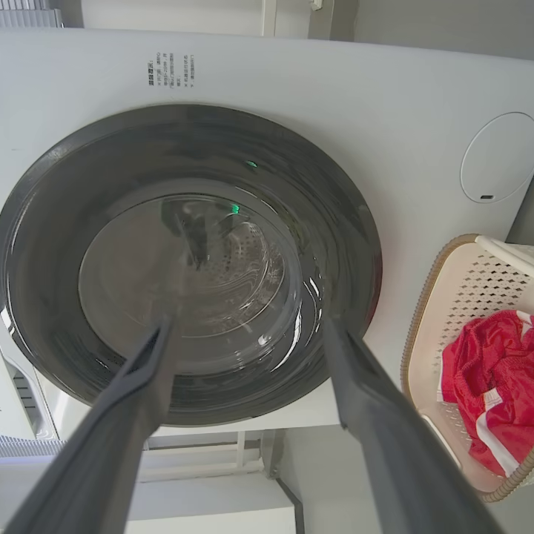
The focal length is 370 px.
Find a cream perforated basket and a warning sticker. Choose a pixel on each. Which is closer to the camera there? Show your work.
Cream perforated basket: pixel (489, 277), depth ≈ 47.3 cm
Warning sticker: pixel (170, 65), depth ≈ 35.6 cm
Depths: 35.6 < 47.3
Closer: warning sticker
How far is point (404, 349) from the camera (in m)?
0.539
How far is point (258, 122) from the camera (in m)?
0.343
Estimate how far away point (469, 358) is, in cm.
48.8
